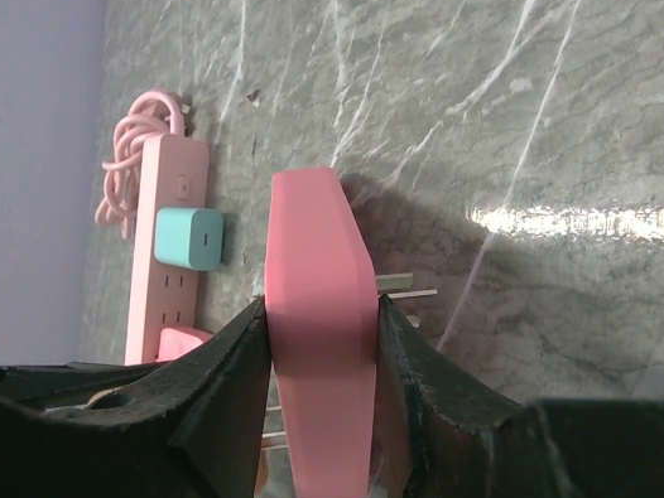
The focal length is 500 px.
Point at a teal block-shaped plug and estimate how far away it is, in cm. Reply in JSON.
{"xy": [187, 231], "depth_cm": 33.4}
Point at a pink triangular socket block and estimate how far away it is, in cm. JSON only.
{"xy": [320, 269], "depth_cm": 14.2}
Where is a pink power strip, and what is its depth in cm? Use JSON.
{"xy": [176, 159], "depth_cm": 36.8}
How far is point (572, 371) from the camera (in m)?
0.156
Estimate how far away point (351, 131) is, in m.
0.252
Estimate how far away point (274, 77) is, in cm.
31.7
